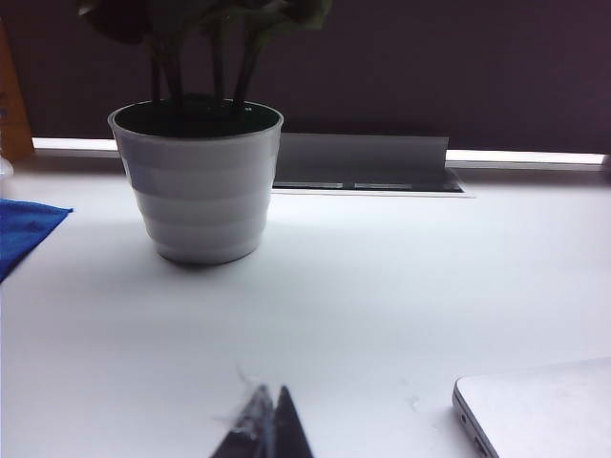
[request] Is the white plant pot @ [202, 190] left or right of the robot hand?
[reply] Left
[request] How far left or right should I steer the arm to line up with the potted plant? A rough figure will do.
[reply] 9 cm left
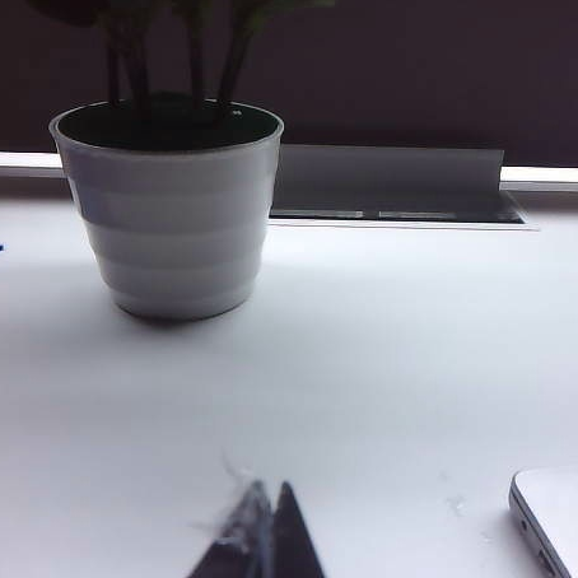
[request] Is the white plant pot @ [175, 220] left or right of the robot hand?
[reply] Left
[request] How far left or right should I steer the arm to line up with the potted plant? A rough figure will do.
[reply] 9 cm left
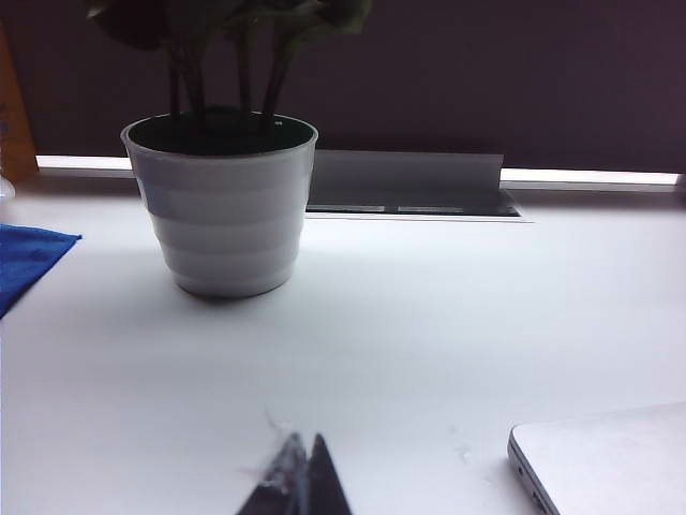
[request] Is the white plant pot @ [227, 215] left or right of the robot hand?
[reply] Left
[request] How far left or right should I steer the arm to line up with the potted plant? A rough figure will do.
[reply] 9 cm left
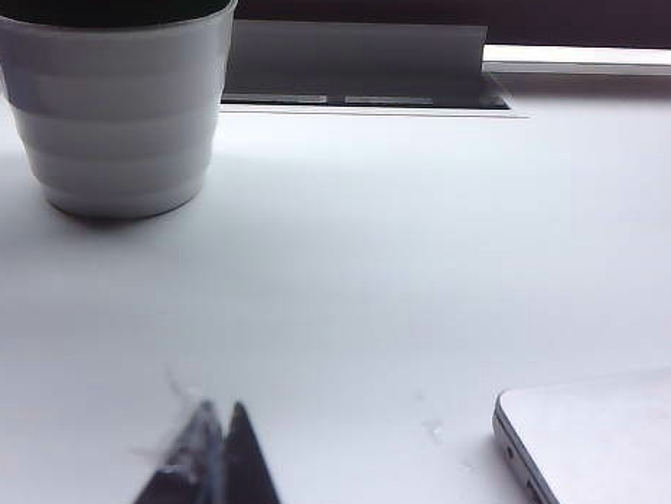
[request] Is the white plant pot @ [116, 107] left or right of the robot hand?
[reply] Left
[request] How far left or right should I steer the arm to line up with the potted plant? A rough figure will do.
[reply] 9 cm left
